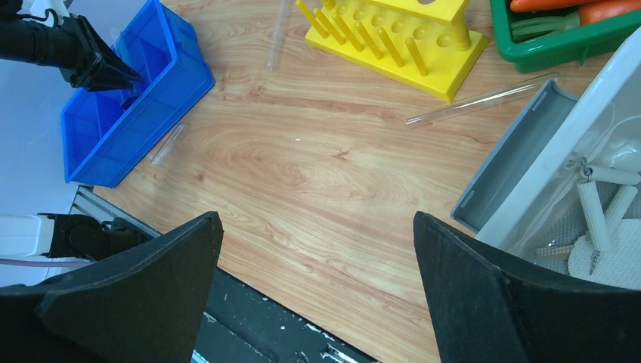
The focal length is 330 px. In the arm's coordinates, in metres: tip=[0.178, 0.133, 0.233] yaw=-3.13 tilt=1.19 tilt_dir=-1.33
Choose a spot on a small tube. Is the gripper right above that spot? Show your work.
Small tube: pixel (588, 194)
Where the gripper would land: (421, 244)
Gap right in the image ~ 0.134 m
Gap up in the image ~ 0.027 m
Image right, in the arm's axes = (cos(yaw), sin(yaw)) = (cos(-3.13), sin(-3.13)) = (-1.000, -0.012)
Image up, in the arm's axes = (-sin(yaw), cos(yaw)) = (0.012, -1.000)
Move = gap right * image right + gap up * image up = 0.134 * (-1.000, -0.012) + 0.027 * (0.012, -1.000) = (-0.134, -0.029) m
Target = tip + move = (0.178, 0.133) + (-0.134, -0.029) = (0.044, 0.104) m
Length of the move = sqrt((-0.134)**2 + (-0.029)**2) = 0.137 m
Lined up (within 0.02 m)? 0.137 >= 0.02, so no
